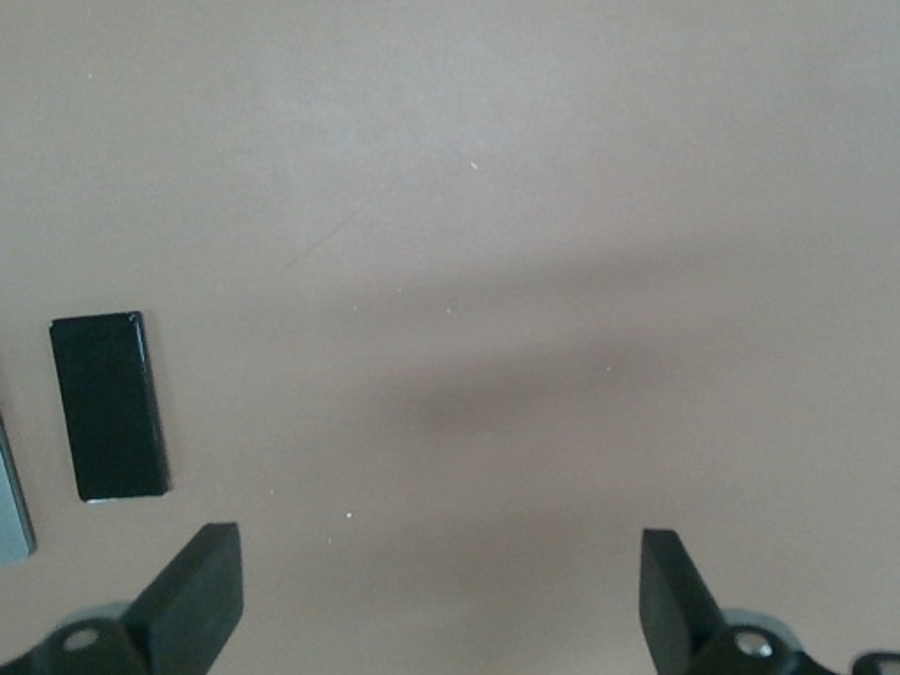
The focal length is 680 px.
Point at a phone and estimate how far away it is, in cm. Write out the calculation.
Location: (111, 405)
Edges: (94, 315), (126, 498)
Span in the image = sqrt((126 - 94)**2 + (498 - 315)**2) = 186 px
Actual span ~ 15.9 cm
Depth = focal length * actual span / span in the image = 680 * 15.9 / 186 = 58.1 cm
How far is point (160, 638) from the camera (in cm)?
11.5
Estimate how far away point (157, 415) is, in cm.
56.5
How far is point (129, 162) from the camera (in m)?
0.533
